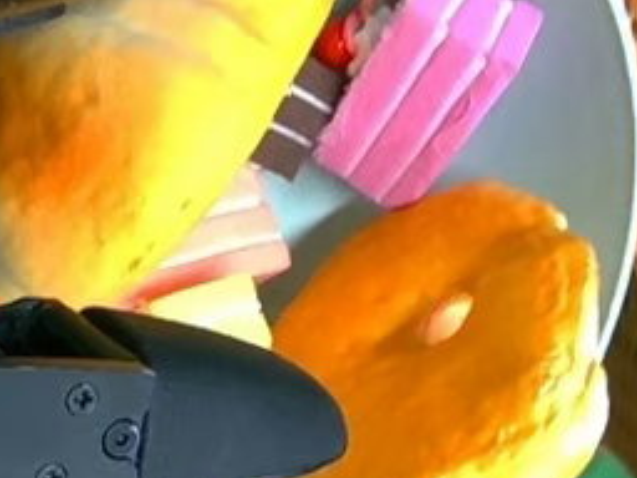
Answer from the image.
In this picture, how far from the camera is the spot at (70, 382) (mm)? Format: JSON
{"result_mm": 98}
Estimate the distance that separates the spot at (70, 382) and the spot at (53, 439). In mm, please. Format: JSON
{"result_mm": 6}
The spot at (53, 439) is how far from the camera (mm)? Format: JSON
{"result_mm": 97}
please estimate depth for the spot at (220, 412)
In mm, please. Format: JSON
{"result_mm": 114}
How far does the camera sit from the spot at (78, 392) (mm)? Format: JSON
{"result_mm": 98}
